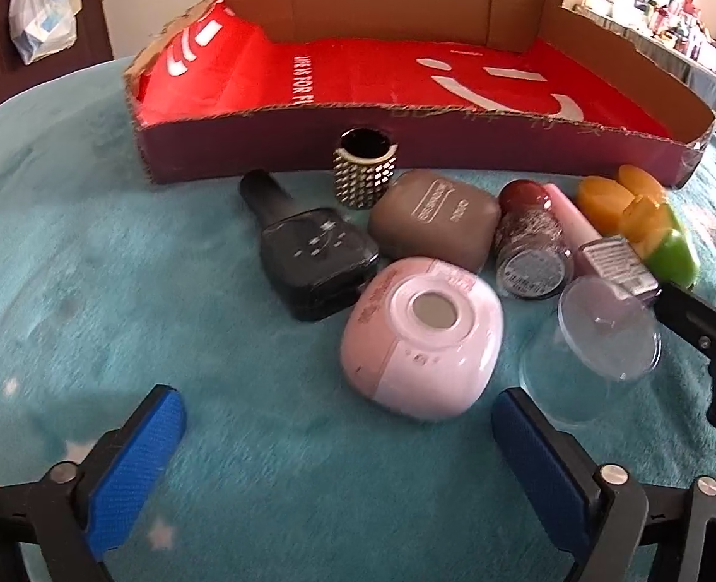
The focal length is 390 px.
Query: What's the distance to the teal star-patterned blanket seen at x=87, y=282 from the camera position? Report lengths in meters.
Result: 0.139 m
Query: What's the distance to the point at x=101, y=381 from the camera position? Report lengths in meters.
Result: 0.111 m
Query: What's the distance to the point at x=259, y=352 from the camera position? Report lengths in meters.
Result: 0.125 m
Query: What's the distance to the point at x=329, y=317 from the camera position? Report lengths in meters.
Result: 0.135 m
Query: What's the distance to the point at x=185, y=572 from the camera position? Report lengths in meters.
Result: 0.077 m
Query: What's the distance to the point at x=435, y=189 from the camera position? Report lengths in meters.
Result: 0.157 m
